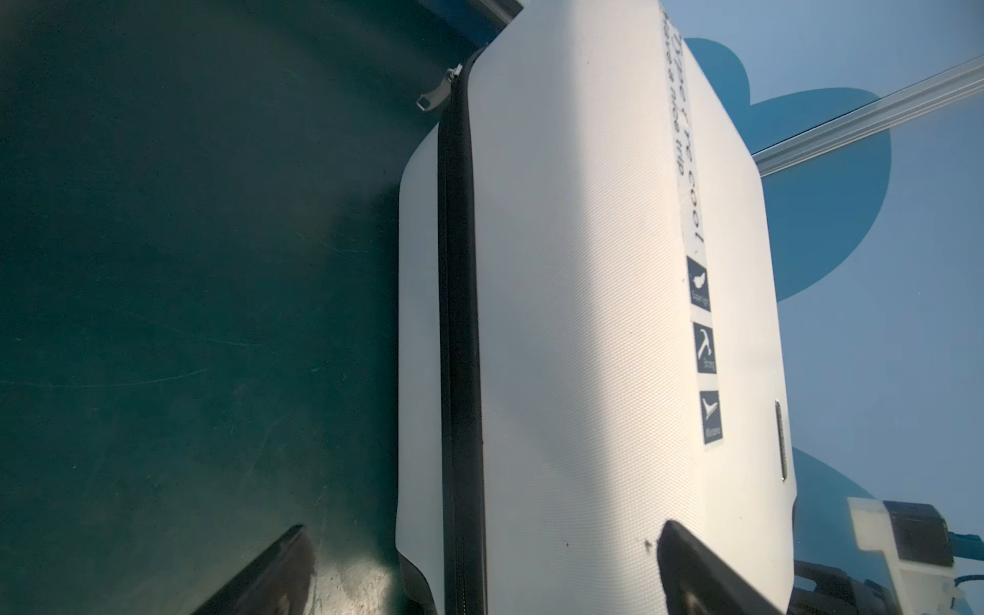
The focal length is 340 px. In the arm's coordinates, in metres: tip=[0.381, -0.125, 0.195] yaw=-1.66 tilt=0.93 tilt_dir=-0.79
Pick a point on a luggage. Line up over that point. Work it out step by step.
Luggage: pixel (575, 342)
Going straight down, the gripper lands at: (302, 449)
Gap right in the picture ≈ 0.043 m
Gap up in the picture ≈ 0.050 m
Picture right, in the arm's axes = (cos(yaw), sin(yaw)) = (cos(-1.66), sin(-1.66)) = (-0.089, -0.996)
Picture up, in the arm's axes = (-sin(yaw), cos(yaw)) = (0.996, -0.089)
Move = gap right * picture right + gap up * picture up = 0.043 * (-0.089, -0.996) + 0.050 * (0.996, -0.089) = (0.046, -0.047) m
Goal = tip + move = (0.381, -0.125) + (0.046, -0.047) = (0.427, -0.172) m
Distance to move = sqrt(0.046^2 + (-0.047)^2) = 0.066 m
Lined up before moving (within 0.02 m)? 0.066 >= 0.02, so no
